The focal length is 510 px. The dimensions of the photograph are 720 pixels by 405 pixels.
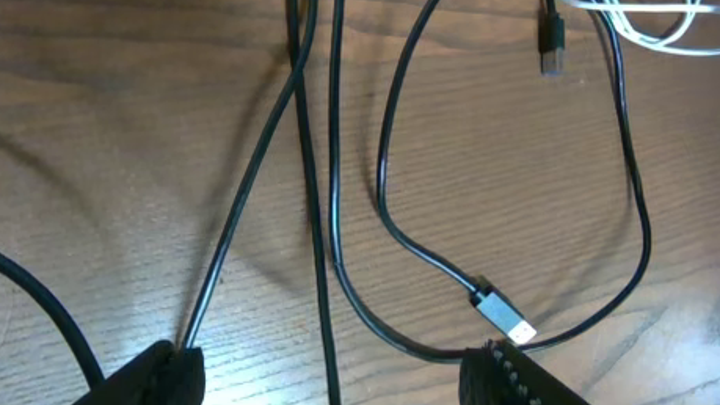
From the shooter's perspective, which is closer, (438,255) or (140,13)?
(140,13)

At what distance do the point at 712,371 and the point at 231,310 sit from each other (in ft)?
1.108

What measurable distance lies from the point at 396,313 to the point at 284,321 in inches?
2.32

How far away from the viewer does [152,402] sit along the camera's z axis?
0.084m

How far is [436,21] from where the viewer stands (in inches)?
10.76

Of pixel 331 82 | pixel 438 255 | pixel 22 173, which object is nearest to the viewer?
pixel 22 173

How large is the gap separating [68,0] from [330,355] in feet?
0.640

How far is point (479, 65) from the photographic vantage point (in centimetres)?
28.5

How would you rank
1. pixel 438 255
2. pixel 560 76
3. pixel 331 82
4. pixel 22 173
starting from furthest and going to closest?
pixel 560 76 > pixel 438 255 > pixel 331 82 > pixel 22 173

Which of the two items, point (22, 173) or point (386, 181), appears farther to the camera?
point (386, 181)

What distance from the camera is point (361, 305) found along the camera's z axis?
9.96 inches

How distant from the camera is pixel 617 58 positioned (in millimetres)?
324

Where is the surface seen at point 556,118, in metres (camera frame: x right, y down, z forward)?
(0.116, -0.050, 0.307)

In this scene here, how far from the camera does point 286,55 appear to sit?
0.239 meters

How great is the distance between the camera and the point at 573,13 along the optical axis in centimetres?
31.3

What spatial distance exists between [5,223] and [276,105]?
0.399ft

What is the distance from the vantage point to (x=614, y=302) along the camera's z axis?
1.068ft

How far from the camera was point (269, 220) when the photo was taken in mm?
236

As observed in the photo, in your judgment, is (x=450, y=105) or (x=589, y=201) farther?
(x=589, y=201)

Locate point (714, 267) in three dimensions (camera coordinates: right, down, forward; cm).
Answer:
(24.6, 4.5, 36.5)

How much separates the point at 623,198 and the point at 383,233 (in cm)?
17.1

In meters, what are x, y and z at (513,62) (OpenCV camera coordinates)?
(0.088, -0.081, 0.295)

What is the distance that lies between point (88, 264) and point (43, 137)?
2.15 inches
